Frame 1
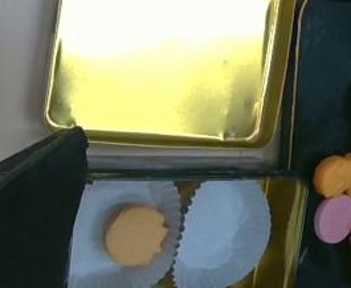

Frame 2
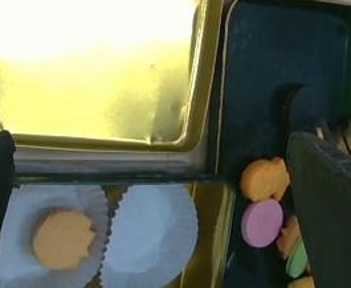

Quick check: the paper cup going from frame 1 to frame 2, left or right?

left

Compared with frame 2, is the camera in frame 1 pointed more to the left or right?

left

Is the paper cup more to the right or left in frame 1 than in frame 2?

right

